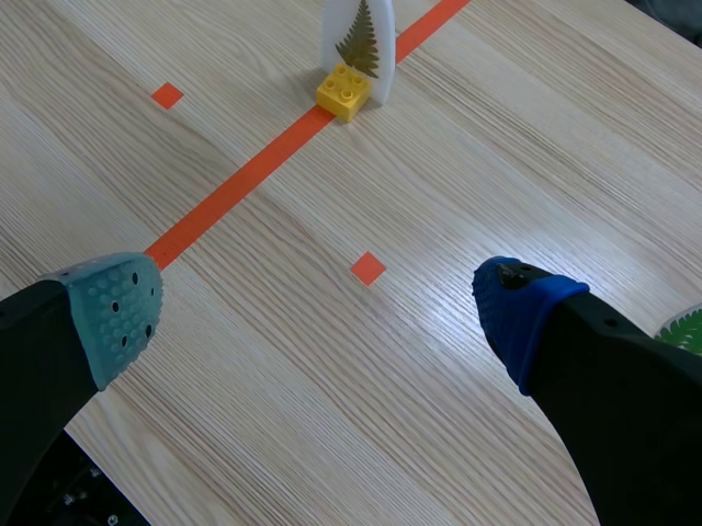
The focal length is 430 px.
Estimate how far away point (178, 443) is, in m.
0.266
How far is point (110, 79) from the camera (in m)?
0.345
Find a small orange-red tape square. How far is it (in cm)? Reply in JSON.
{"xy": [366, 269], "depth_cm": 31.4}
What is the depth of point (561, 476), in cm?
28.0
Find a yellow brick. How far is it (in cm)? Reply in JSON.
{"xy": [344, 90], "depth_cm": 33.5}
